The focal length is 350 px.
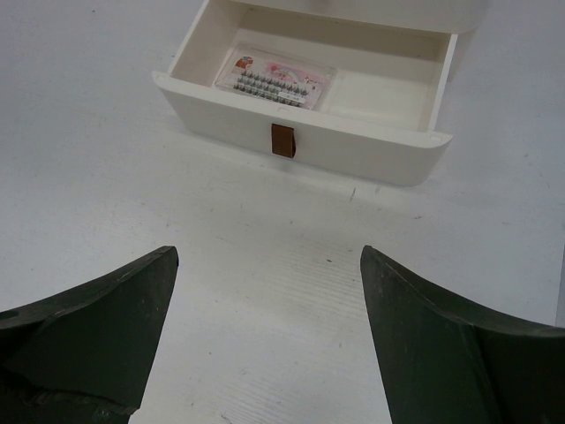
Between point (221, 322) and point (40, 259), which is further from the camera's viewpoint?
point (40, 259)

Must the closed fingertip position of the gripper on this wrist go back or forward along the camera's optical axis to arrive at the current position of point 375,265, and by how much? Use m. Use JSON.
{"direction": "back", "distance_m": 0.020}

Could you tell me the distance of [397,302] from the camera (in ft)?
0.341

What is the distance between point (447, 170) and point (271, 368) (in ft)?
0.805

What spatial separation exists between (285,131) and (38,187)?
0.296 meters

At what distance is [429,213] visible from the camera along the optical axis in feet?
1.053

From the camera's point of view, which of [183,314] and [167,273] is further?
[183,314]

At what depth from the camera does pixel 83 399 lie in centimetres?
8.1

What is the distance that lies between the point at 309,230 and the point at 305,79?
6.75 inches

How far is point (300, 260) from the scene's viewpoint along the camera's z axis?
32.3 cm

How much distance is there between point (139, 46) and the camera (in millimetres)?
433

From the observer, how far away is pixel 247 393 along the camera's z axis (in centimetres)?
29.3

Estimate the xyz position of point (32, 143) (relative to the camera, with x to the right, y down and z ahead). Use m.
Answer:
(-0.300, -0.088, 0.409)

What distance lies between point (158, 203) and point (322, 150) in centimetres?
17.9

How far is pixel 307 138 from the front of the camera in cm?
30.4

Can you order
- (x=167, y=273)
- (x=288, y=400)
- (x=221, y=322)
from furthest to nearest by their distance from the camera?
(x=221, y=322)
(x=288, y=400)
(x=167, y=273)

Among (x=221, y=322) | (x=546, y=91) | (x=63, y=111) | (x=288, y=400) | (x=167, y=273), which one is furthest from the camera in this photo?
(x=63, y=111)

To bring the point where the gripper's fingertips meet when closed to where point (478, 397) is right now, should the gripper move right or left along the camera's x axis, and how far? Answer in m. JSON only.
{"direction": "right", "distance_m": 0.042}

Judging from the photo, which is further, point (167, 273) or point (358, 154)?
point (358, 154)

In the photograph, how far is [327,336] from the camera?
29.9 centimetres

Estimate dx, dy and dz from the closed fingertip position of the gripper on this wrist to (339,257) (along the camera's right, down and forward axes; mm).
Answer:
(58, 20, 170)

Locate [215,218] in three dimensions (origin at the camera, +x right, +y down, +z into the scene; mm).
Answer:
(-67, 1, 347)

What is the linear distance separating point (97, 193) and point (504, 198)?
1.349ft

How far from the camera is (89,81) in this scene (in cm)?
42.7

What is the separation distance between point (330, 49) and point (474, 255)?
0.867 feet

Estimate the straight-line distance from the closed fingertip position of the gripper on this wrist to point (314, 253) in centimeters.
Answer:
17.8

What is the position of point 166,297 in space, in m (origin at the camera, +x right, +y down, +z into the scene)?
(-0.046, 0.032, 0.137)
